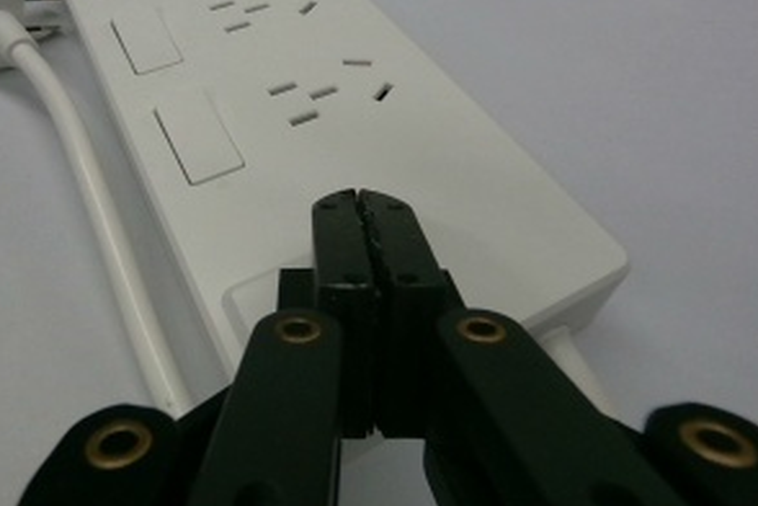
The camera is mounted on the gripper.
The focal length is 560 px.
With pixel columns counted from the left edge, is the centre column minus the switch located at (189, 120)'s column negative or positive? Positive
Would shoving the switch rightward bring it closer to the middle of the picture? Yes
